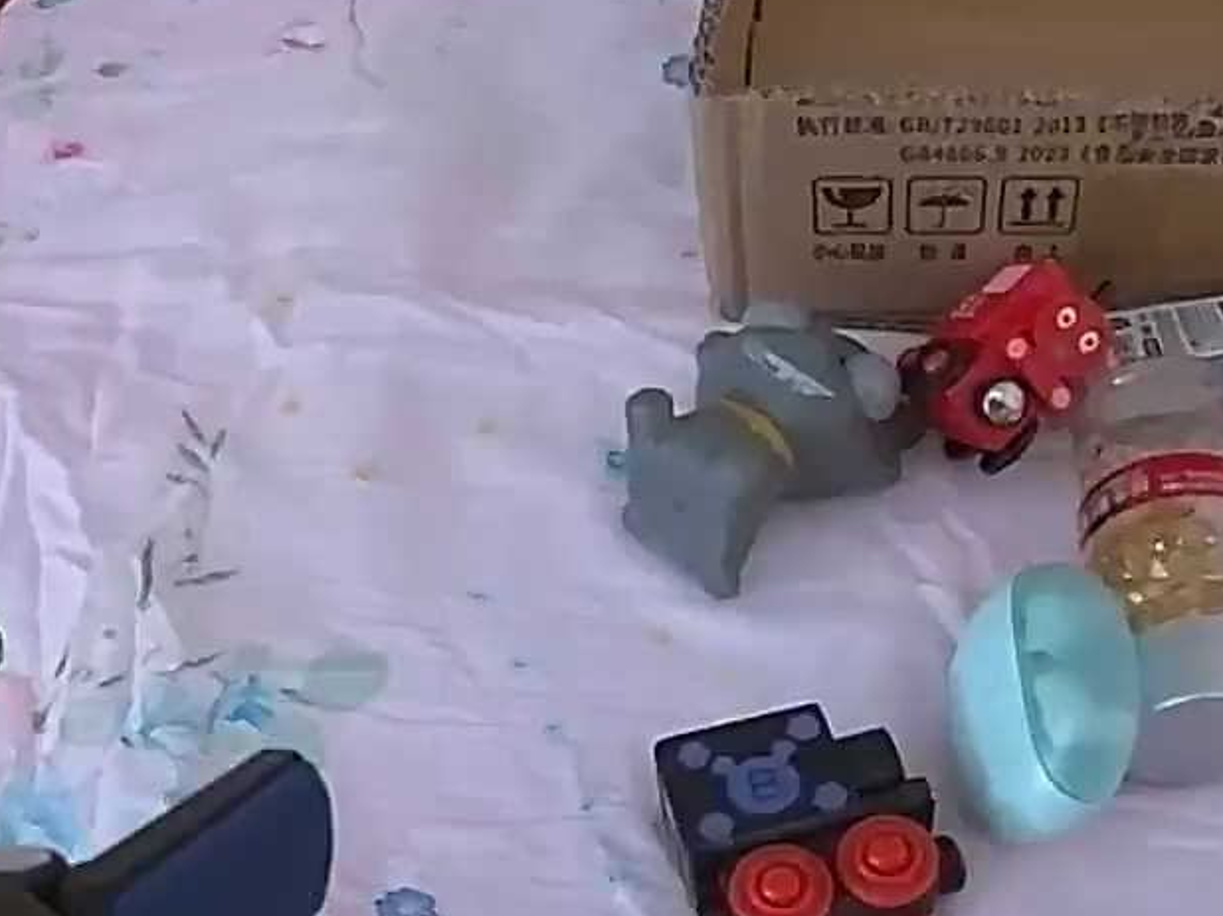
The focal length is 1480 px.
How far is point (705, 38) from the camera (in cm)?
37.4
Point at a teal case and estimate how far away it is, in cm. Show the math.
Location: (1041, 703)
Edges: (949, 711), (1140, 692)
Apparent size = √((1140 − 949)² + (711 − 692)²) = 192 px
Actual size ≈ 4.0 cm
Depth = focal length × actual size / apparent size = 1480 × 4.0 / 192 = 30.8 cm
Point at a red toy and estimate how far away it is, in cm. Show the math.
Location: (1012, 357)
Edges: (931, 433), (1085, 293)
Apparent size = √((1085 − 931)² + (433 − 293)²) = 208 px
Actual size ≈ 5.0 cm
Depth = focal length × actual size / apparent size = 1480 × 5.0 / 208 = 35.6 cm
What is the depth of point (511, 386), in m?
0.392
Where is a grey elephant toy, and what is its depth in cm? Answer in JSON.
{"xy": [745, 446], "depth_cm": 33.3}
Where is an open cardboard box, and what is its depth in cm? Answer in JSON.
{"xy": [1150, 169], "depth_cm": 37.0}
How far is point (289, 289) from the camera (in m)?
0.415
